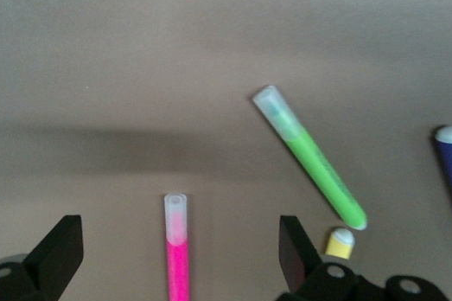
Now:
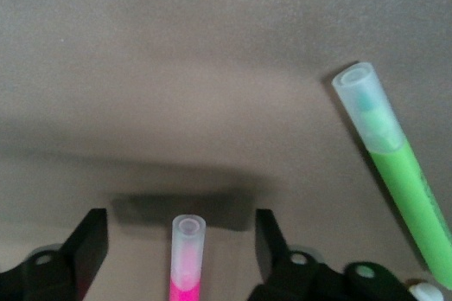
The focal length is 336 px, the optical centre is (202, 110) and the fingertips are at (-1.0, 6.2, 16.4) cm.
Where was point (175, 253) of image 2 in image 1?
[168, 218]
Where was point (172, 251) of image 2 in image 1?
[165, 217]
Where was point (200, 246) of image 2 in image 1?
[184, 211]
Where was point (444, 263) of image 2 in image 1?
[344, 209]
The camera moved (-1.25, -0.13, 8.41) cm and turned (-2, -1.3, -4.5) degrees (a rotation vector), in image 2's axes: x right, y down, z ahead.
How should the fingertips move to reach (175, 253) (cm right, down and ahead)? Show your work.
Same point in image 1: (168, 218)
Lens distortion: small
Corrected for the turn = (168, 218) rotated by (2, 1.3, 4.5) degrees = (168, 202)
Parallax in y = 202 − 253 = -51 px
Pixels from centre = 202 − 110 = 92 px
Depth = (focal length × move down − pixels from centre × move ahead) / parallax = (336 × (-0.13) − 92 × 8.41) / (-51) = (-43.68 − 773.72) / (-51) = -817.4 / (-51) = 16.0 cm
Right of the camera = (x − centre x) × depth / focal length = (175 − 202) × 16.0 / 336 = -1.3 cm
Down from the camera = (y − centre y) × depth / focal length = (253 − 110) × 16.0 / 336 = 6.8 cm
Offset = (right, down, depth) − fingertips = (-1.3, 6.8, 16.0) − (-1.0, 6.2, 16.4) = (-0.3, 0.6, -0.4) cm
Would the fingertips close on that exact spot? yes
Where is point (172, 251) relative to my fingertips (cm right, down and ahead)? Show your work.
Same point in image 1: (165, 217)
Lens distortion: small
Corrected for the turn = (165, 217) rotated by (2, 1.3, 4.5) degrees = (165, 201)
Parallax in y = 201 − 251 = -50 px
Pixels from centre = 201 − 110 = 91 px
Depth = (focal length × move down − pixels from centre × move ahead) / parallax = (336 × (-0.13) − 91 × 8.41) / (-50) = (-43.68 − 765.31) / (-50) = -808.99 / (-50) = 16.2 cm
Right of the camera = (x − centre x) × depth / focal length = (172 − 202) × 16.2 / 336 = -1.4 cm
Down from the camera = (y − centre y) × depth / focal length = (251 − 110) × 16.2 / 336 = 6.8 cm
Offset = (right, down, depth) − fingertips = (-1.4, 6.8, 16.2) − (-1.0, 6.2, 16.4) = (-0.4, 0.6, -0.2) cm
Would the fingertips close on that exact spot? yes
